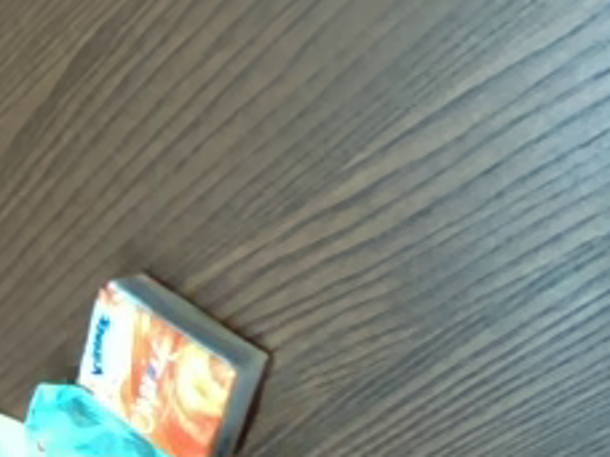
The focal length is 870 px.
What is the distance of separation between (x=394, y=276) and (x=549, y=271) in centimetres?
6.0

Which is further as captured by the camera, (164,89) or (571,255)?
(164,89)

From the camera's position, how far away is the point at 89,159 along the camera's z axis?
0.407 metres

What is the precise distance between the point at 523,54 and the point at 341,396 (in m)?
0.152

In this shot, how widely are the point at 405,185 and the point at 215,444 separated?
0.132 meters

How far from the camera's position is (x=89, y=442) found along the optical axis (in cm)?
39.6

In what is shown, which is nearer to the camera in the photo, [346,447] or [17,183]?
[346,447]

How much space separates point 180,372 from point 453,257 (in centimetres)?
12.1

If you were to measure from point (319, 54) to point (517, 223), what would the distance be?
0.334 ft

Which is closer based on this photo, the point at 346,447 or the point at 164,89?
the point at 346,447

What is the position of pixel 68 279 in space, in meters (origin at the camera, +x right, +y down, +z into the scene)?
(-0.113, 0.024, 0.421)

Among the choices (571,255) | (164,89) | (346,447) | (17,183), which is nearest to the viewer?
(571,255)

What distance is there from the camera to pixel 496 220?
1.025 ft

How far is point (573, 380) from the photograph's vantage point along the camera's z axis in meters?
0.305

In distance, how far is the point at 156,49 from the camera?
381 mm

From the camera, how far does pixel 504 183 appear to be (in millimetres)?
310

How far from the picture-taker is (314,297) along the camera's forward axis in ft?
1.162

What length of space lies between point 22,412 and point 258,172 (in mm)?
189

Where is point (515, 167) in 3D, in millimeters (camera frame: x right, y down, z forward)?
(75, -22, 307)

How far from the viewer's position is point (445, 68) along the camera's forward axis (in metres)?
0.316

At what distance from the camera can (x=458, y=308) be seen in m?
0.324

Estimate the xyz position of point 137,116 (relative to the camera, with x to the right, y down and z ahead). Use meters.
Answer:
(-0.075, -0.051, 0.390)

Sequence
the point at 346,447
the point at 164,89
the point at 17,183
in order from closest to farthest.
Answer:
the point at 346,447
the point at 164,89
the point at 17,183
